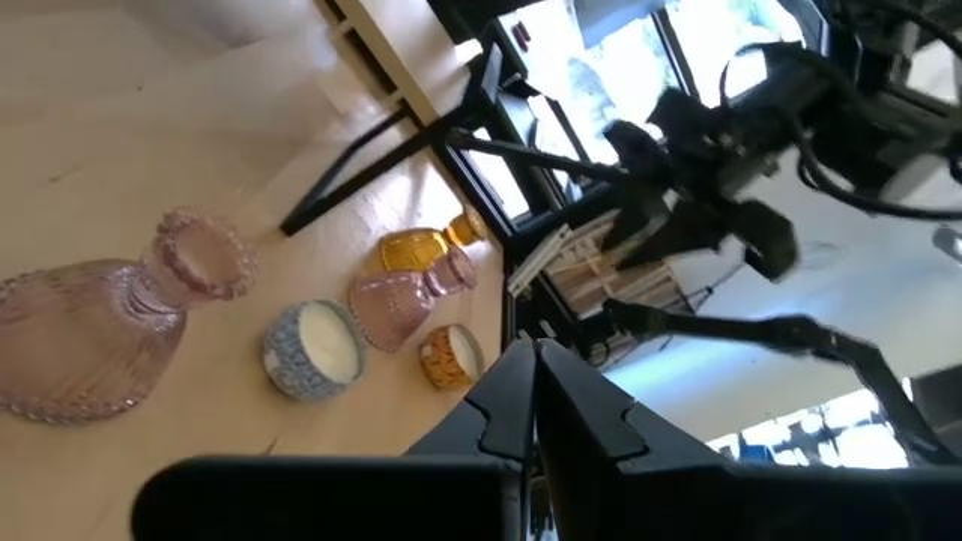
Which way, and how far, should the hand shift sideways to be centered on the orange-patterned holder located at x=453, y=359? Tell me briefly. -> Should be 39 millimeters left.
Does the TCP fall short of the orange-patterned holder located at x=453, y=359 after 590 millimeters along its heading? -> Nope
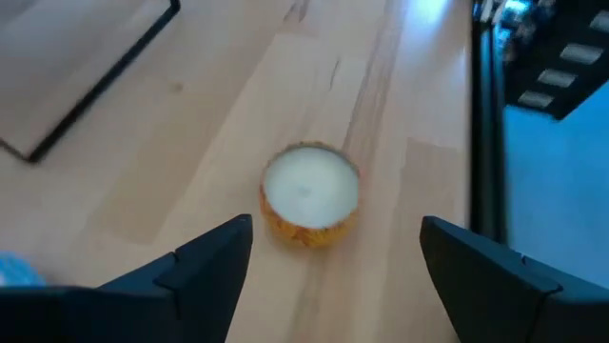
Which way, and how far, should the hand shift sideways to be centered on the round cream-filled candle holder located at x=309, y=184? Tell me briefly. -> Should be 9 millimeters left.
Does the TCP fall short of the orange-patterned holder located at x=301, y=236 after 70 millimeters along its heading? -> Nope
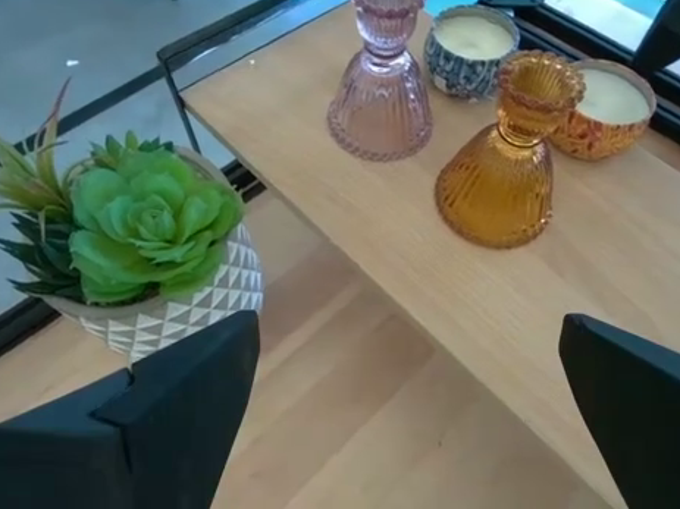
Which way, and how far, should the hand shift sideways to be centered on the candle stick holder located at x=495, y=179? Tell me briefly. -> Should be 59 millimeters right.
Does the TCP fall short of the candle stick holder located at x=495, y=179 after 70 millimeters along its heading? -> Yep
